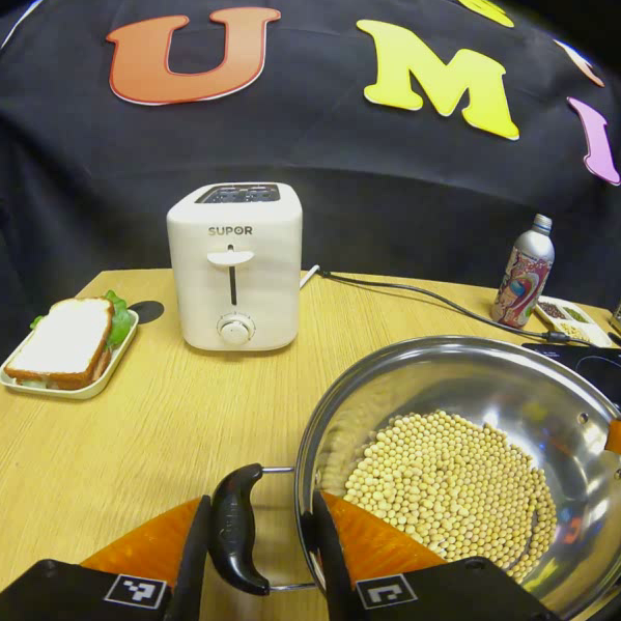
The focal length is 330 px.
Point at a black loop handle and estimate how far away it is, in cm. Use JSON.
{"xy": [234, 515], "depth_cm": 12.5}
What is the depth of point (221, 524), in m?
0.121
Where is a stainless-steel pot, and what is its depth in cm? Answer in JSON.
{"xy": [478, 377], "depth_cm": 22.3}
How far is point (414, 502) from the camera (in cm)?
18.3
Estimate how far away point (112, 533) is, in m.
0.170
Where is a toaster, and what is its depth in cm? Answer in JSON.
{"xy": [234, 222], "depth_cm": 22.9}
